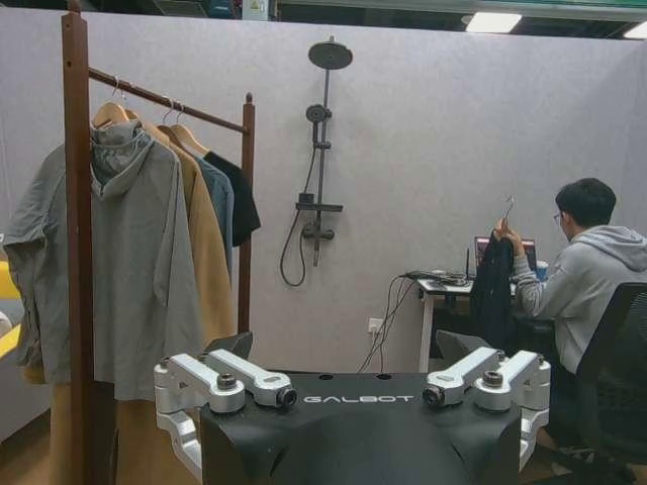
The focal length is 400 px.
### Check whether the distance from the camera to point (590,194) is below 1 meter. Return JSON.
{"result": false}

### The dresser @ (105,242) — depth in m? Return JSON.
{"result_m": null}

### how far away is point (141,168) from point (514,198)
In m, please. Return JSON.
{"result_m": 2.20}

